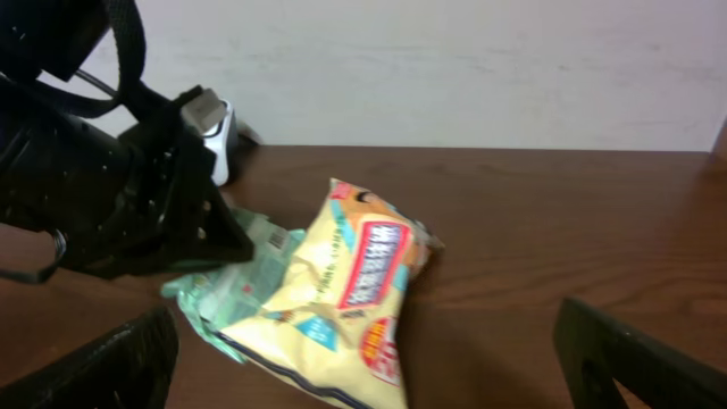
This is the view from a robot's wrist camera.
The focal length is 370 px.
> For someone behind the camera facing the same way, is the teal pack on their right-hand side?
No.
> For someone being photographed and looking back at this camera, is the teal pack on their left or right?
Right.
